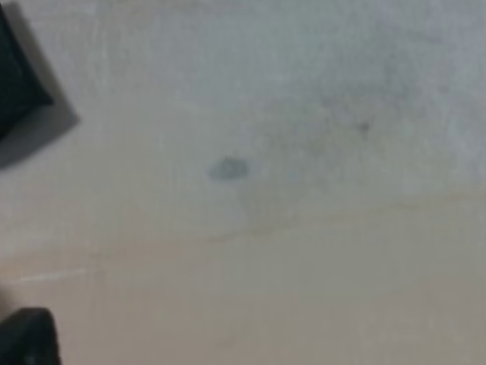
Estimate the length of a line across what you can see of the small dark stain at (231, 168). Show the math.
Physical size ≈ 2.4 cm
Endpoints: (211, 168), (247, 168)
Size in the image = 247 - 211 = 36 px
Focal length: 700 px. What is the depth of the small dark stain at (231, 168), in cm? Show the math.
Depth = focal length × physical size / size in the image = 700 × 2.4 / 36 = 46.7 cm
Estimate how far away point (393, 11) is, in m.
0.560
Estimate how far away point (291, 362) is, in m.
0.375
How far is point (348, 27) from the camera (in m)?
0.552
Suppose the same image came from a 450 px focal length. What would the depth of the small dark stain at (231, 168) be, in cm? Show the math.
Depth = focal length × physical size / size in the image = 450 × 2.4 / 36 = 30.0 cm
